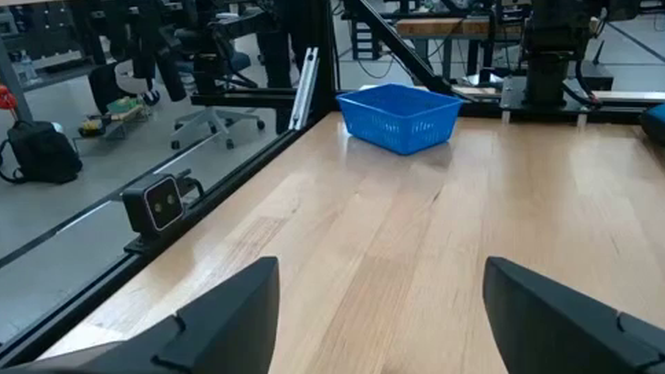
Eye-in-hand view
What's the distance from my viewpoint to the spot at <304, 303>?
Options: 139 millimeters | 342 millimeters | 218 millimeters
342 millimeters

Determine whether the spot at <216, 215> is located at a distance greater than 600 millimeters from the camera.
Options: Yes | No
No

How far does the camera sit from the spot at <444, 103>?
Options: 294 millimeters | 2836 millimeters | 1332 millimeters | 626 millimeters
626 millimeters

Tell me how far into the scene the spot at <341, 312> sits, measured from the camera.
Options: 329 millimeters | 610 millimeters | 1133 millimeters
329 millimeters

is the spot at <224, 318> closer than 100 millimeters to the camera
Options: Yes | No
Yes

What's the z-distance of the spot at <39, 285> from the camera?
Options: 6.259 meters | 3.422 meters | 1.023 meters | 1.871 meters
1.871 meters

